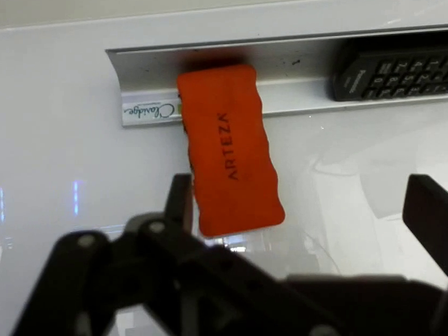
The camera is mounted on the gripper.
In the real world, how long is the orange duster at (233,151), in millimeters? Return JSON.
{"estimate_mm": 112}

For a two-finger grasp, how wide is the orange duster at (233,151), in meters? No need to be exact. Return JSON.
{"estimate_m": 0.05}

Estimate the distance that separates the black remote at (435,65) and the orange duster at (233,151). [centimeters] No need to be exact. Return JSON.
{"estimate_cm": 14}

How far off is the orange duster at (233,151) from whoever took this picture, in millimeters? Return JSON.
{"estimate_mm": 256}

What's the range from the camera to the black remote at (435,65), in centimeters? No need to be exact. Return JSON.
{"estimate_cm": 26}

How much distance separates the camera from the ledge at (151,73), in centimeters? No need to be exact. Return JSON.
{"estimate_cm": 27}

